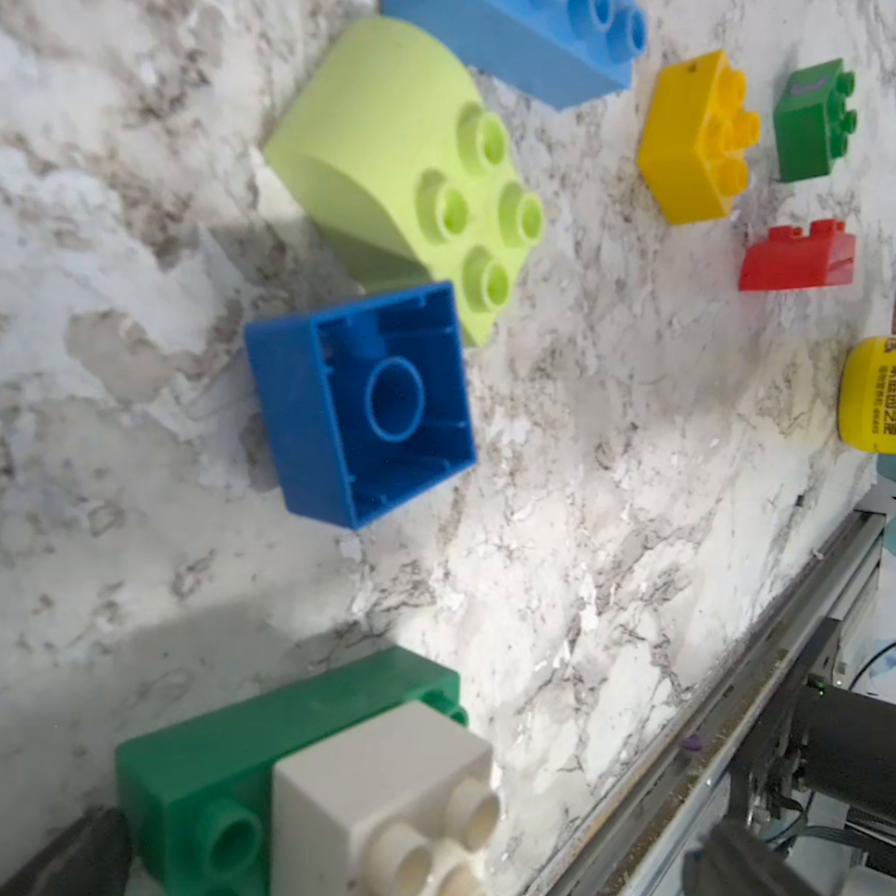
Put a dot at the midpoint of the small green brick at (816, 124) and the blue brick at (360, 379): is the blue brick at (360, 379) to the dot's left or right? Return JSON.
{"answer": "left"}
If the image were flipped horizontally, which would be further left, the blue brick at (360, 379) or the small green brick at (816, 124)? Return JSON.
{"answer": "the small green brick"}
Suppose you list the objects from nearest to farthest relative to the camera. Is the blue brick at (360, 379) listed later than the small green brick at (816, 124)? Return JSON.
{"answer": "no"}
Suppose both were swapped for identical balls at the same spots. Which ball would appear tinier, the small green brick at (816, 124) or the blue brick at (360, 379)? Return JSON.
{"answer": "the small green brick"}
